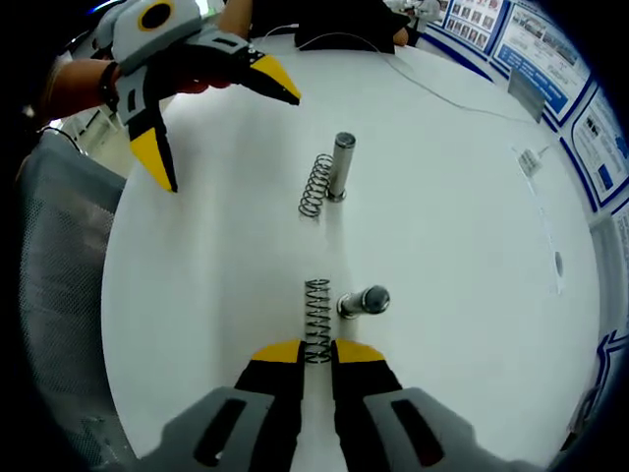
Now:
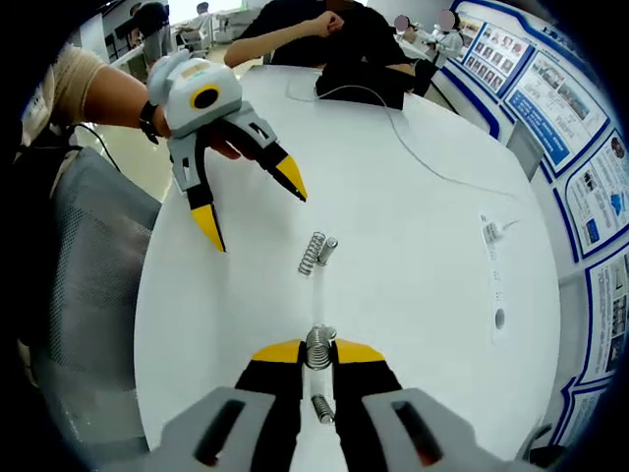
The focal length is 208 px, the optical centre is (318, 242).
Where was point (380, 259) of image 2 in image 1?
[419, 186]
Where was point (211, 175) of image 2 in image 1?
[183, 131]
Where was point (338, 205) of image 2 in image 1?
[345, 128]
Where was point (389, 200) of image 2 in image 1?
[409, 122]
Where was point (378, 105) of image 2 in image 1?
[370, 51]
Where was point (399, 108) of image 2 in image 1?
[393, 53]
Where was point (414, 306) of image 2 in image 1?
[477, 249]
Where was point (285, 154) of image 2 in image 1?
[262, 55]
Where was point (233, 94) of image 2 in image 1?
[191, 12]
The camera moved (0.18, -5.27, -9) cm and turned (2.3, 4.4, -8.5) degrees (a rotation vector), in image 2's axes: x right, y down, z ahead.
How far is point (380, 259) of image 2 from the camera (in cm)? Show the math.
Match in image 1: (419, 186)
Lens distortion: too large to triangulate
Depth by eye ≈ 26.6 cm
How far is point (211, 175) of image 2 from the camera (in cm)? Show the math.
Match in image 1: (183, 131)
Lens distortion: too large to triangulate
Depth by eye ≈ 27.3 cm
